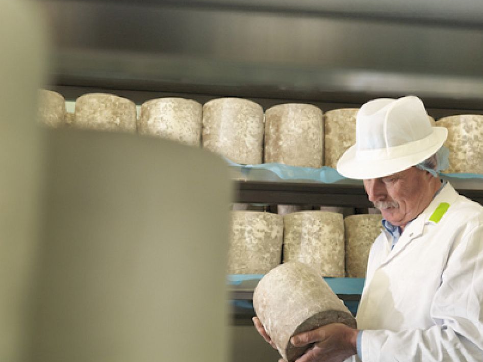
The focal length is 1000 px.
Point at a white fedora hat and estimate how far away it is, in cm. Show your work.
Position in the image: (389, 139)
Endpoints: (337, 170), (428, 117)
Span in pixels = √((428 − 337)² + (170 − 117)²) = 105 px
True span ≈ 29.9 cm
Distance = focal length × true span ÷ span in pixels = 1000 × 29.9 ÷ 105 = 284.8 cm
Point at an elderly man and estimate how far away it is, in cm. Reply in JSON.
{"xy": [429, 316], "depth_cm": 266.7}
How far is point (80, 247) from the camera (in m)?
1.24
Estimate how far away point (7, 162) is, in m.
1.19
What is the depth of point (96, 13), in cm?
131.1
